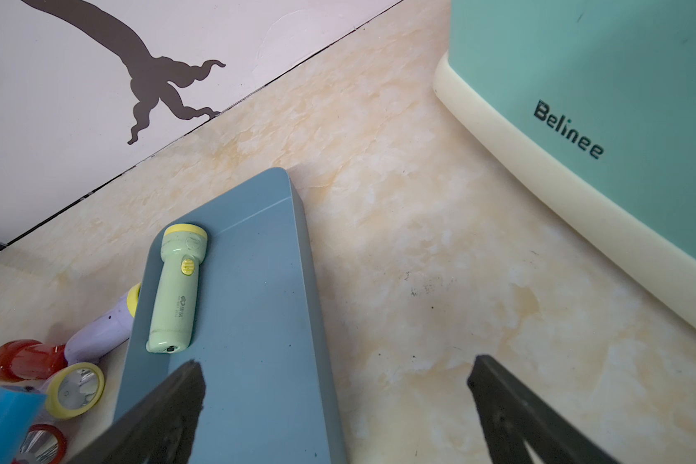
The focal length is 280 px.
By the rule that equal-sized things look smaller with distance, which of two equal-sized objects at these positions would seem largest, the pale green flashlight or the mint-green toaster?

The mint-green toaster

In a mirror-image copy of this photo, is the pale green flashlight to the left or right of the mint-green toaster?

Right

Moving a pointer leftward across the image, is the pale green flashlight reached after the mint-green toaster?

Yes

